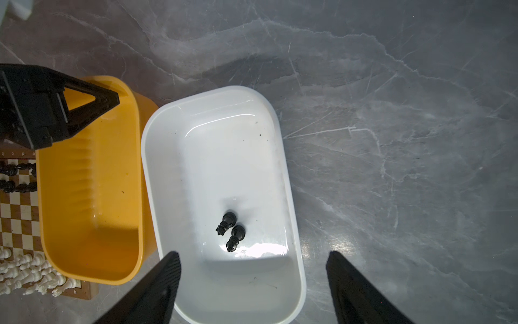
fingertip-to-white tub located at (224, 157) lateral offset (millimetres; use signs: + is right) ... -38
end effector tip to the yellow tub located at (92, 196) distance (millimetres) ... 338
forward distance from fingertips along the gripper's axis to the white tub located at (224, 157) (millimetres) ... 170
